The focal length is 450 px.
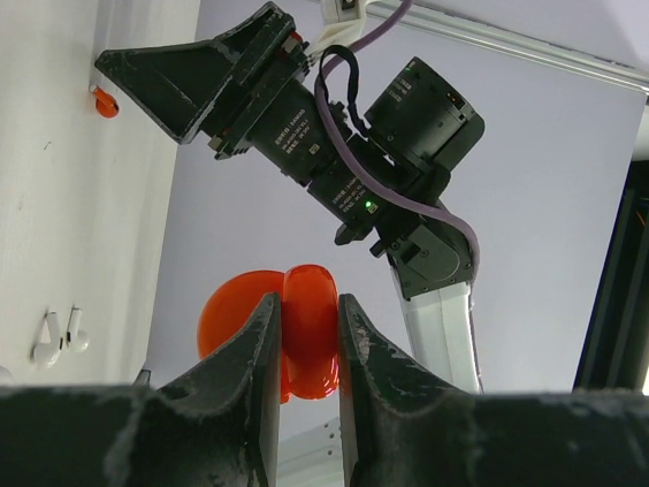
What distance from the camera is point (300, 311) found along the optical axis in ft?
0.43

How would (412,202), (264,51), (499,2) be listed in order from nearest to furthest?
(264,51), (412,202), (499,2)

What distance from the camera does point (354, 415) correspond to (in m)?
0.08

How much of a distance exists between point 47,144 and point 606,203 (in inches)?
40.84

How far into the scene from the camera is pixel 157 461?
1.25 inches

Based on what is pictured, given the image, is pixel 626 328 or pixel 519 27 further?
pixel 626 328

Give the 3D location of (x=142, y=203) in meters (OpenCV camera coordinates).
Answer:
(-0.209, -0.046, 0.508)

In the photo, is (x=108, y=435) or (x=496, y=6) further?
(x=496, y=6)

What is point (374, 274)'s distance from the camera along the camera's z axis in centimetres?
87.6

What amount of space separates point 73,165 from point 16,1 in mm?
110

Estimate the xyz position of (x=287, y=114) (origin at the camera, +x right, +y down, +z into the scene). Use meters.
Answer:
(-0.025, -0.086, 0.300)

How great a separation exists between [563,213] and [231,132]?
0.85m

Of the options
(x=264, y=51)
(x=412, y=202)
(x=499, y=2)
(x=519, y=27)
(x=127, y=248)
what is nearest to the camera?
(x=264, y=51)

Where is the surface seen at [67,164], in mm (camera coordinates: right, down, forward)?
(-153, -47, 262)

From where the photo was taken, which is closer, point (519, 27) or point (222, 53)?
point (222, 53)

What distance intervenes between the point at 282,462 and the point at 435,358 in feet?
0.80

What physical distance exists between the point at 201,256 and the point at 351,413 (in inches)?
29.82

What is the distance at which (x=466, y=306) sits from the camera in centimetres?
36.2

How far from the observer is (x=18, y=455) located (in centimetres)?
3.0

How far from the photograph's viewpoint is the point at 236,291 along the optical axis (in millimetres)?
154

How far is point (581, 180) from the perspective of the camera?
0.93 meters

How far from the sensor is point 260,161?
0.81 meters

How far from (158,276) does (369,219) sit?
586mm
